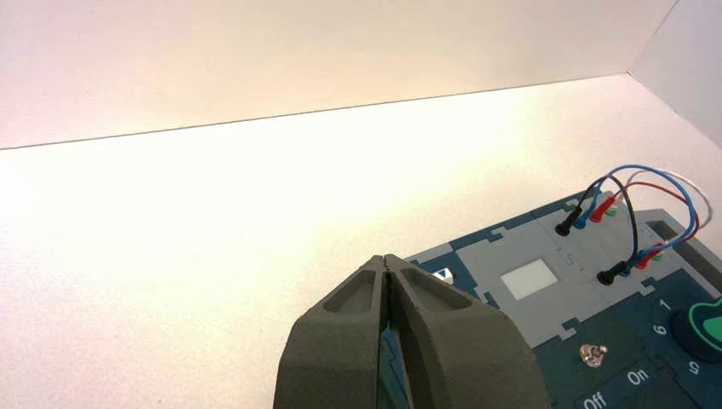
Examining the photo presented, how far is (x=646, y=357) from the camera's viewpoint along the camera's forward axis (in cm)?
29.1

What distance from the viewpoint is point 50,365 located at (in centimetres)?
32.9

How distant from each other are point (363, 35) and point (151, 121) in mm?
316

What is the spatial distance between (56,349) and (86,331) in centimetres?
2.6

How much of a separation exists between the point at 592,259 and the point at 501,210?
0.151m

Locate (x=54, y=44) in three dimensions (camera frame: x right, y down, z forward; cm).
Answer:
(-33.9, -18.1, 40.5)

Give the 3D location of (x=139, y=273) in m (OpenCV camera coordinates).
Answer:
(-0.234, 0.071, 0.389)

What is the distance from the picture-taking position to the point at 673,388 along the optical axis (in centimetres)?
27.8

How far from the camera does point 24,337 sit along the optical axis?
0.341 m

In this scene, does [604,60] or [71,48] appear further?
[604,60]

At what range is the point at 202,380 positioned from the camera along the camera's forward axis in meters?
0.332

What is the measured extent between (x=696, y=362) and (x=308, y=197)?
40.1 cm

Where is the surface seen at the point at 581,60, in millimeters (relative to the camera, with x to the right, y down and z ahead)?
(404, -268, 666)

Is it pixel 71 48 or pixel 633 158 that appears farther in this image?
pixel 633 158

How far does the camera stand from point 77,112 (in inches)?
18.38

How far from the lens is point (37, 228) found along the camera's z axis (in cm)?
41.1

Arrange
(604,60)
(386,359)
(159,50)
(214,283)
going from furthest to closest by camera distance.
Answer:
(604,60) → (159,50) → (214,283) → (386,359)

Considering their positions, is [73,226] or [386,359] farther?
[73,226]

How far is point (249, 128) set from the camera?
1.768 feet

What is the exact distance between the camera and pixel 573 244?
352 millimetres

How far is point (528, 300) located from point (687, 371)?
0.416ft

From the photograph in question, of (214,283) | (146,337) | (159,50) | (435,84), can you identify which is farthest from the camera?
(435,84)

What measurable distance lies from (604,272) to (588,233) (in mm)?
45
